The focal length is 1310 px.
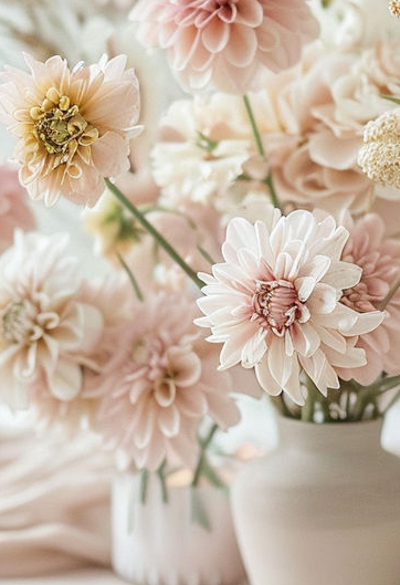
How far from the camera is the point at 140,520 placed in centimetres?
92

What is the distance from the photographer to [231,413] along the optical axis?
2.64 feet

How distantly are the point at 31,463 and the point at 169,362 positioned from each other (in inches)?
10.5

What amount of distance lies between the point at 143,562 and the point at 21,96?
0.40 m

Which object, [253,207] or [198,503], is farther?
[198,503]

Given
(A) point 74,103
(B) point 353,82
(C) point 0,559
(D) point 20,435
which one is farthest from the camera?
(D) point 20,435

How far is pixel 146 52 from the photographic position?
2.80 ft

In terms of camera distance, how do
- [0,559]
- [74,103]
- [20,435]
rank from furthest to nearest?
[20,435] → [0,559] → [74,103]

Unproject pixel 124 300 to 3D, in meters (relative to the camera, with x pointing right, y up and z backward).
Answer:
(-0.05, 0.00, -0.87)

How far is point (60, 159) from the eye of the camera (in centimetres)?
63

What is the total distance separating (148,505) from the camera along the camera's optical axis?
3.00 feet

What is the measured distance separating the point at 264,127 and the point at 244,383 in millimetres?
158

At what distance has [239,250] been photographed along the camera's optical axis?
0.60 metres

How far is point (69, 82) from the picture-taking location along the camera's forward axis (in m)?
0.63

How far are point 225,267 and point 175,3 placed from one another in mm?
169

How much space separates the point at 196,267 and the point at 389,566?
0.73 feet

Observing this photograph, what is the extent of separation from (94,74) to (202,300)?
0.12 m

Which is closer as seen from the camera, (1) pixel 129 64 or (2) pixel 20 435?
(1) pixel 129 64

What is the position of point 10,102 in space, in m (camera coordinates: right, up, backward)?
(-0.09, 0.09, -0.64)

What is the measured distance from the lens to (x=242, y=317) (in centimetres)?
60

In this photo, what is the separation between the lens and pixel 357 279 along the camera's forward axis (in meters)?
0.60

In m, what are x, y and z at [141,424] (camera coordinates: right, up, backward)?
(-0.04, -0.08, -0.82)
